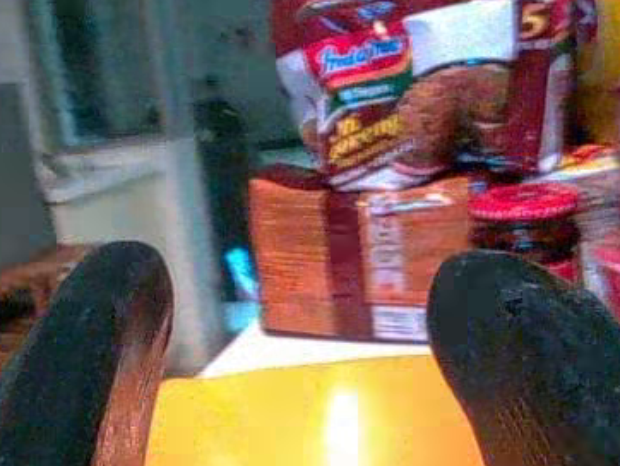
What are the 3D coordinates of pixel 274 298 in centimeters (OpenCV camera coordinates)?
(-2.7, 4.9, 51.5)

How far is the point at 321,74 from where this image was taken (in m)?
0.46

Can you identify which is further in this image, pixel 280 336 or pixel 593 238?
pixel 280 336

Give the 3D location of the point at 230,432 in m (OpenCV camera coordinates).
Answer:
(-0.035, 0.087, 0.301)

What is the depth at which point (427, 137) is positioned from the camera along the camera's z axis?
0.44 m

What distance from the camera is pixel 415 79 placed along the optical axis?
1.427 ft

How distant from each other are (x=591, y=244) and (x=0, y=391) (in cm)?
37.0

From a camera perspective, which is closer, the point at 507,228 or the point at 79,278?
the point at 79,278

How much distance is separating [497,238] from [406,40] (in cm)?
13.3

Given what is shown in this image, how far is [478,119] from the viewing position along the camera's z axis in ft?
1.41

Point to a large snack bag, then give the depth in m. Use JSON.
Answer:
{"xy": [430, 38], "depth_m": 0.420}

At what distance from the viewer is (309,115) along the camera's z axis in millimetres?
493

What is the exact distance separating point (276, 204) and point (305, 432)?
0.22 m

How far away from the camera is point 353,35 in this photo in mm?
448

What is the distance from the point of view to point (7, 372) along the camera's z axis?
6.8 cm

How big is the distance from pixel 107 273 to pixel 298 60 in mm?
399

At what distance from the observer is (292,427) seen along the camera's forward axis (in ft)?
1.00

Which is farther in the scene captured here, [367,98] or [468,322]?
[367,98]
